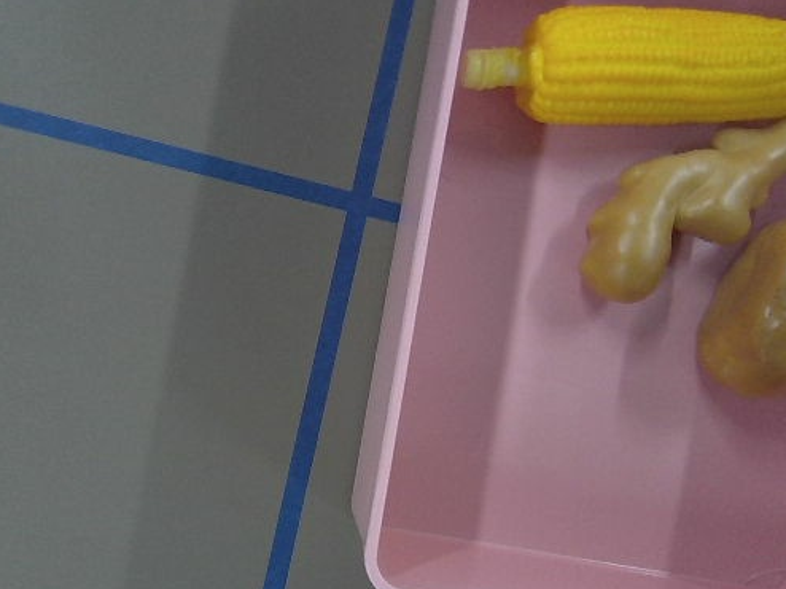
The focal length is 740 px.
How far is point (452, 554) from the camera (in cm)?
32.2
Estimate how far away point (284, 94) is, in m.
0.349
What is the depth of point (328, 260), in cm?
34.8
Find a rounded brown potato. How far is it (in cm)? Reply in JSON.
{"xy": [769, 306], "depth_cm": 32.2}
